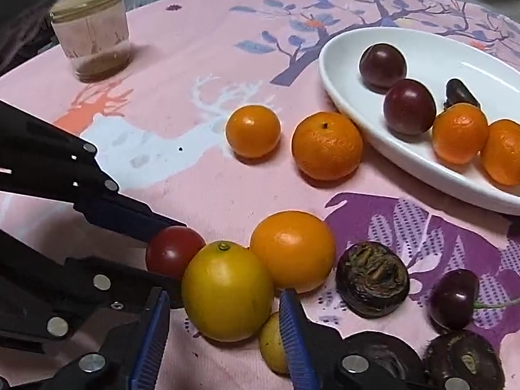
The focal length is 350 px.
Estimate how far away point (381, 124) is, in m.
0.234
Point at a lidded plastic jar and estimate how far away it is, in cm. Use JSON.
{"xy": [90, 29], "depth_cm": 29.8}
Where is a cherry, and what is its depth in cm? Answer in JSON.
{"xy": [453, 298], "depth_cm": 12.9}
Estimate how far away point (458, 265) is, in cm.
15.8
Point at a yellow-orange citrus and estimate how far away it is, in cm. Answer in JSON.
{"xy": [225, 290], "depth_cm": 12.3}
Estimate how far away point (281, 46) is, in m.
0.350
